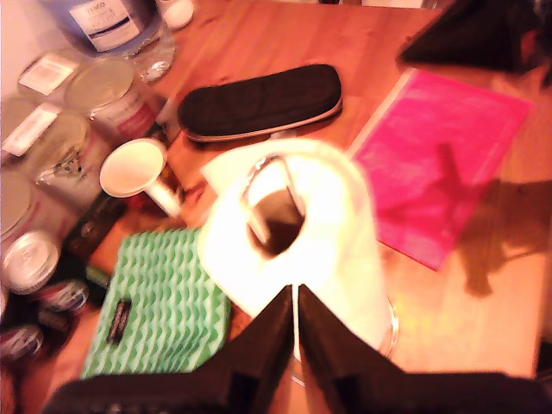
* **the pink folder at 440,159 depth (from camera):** 49 centimeters
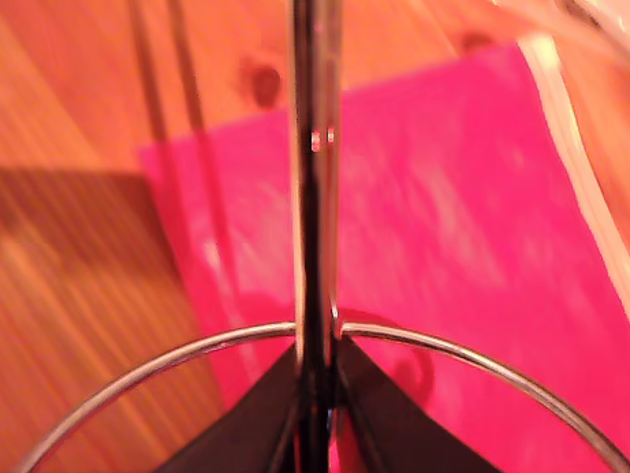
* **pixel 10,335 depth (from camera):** 20 centimeters
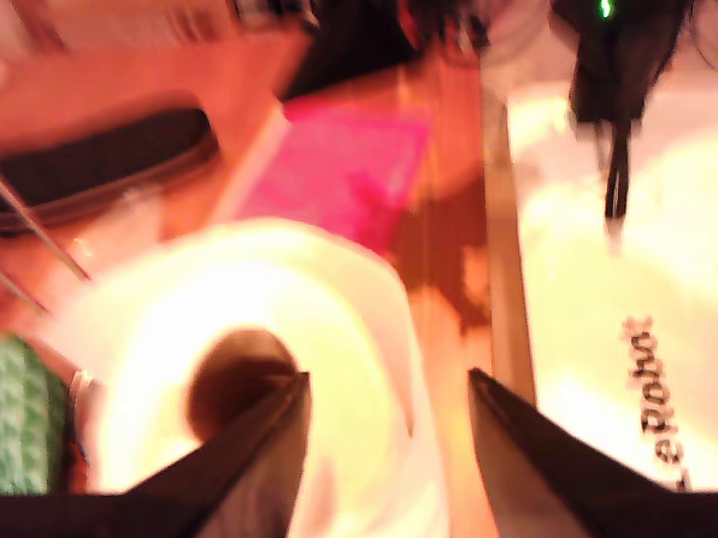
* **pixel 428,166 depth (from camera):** 51 centimeters
